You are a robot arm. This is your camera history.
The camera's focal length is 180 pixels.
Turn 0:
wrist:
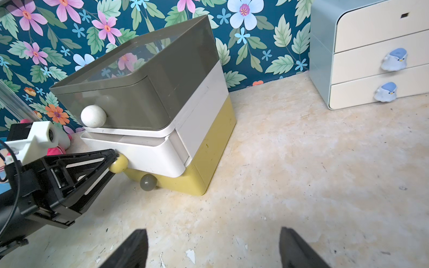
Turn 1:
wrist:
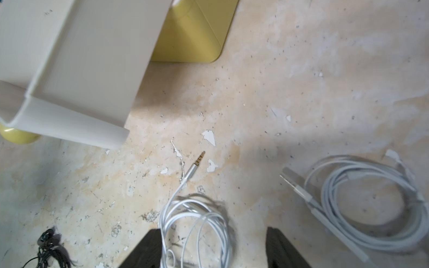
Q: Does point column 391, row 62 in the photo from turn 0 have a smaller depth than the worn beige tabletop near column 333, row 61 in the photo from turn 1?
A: no
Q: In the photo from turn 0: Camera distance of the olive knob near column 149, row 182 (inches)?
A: 12.3 inches
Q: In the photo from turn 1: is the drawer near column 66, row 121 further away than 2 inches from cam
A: yes
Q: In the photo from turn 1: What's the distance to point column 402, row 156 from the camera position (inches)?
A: 4.9 inches
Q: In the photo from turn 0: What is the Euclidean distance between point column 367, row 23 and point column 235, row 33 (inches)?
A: 11.4 inches
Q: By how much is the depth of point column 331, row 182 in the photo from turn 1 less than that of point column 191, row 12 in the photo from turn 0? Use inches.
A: 13.1 inches
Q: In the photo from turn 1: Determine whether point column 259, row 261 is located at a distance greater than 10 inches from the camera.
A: no
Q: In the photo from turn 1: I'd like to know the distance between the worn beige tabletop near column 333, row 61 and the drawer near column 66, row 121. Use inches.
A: 7.9 inches
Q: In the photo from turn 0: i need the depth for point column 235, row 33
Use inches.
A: 19.3 inches
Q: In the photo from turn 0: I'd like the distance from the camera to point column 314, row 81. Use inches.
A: 17.2 inches
